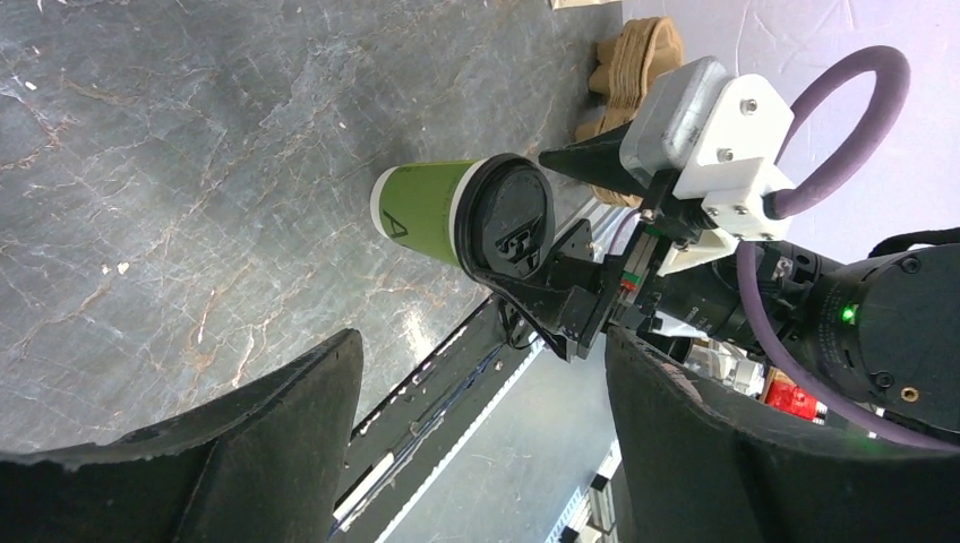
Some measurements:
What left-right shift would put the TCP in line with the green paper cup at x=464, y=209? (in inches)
0.4 left
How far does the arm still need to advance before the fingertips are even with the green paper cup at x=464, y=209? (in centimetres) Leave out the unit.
14.0
